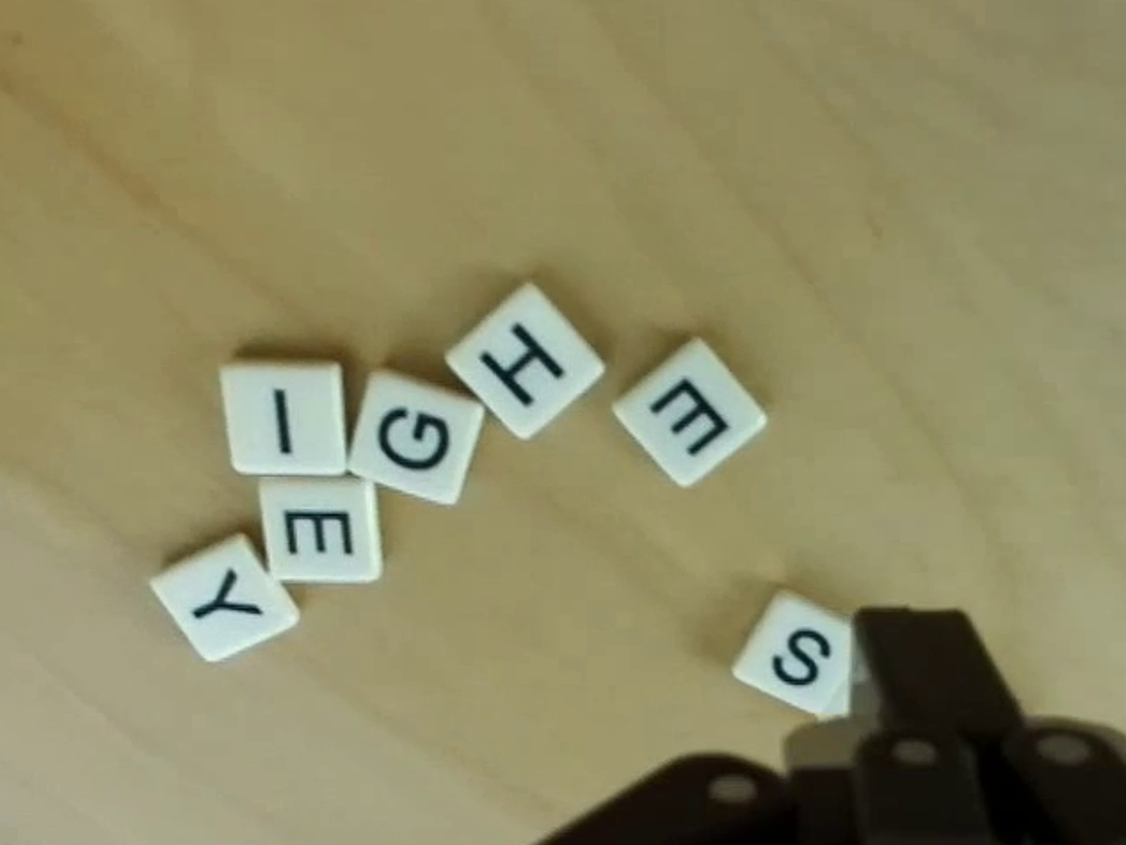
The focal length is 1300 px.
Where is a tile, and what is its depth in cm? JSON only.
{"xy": [525, 362], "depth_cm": 20.9}
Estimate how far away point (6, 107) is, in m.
0.197
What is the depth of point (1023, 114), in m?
0.198
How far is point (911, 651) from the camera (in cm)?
15.4
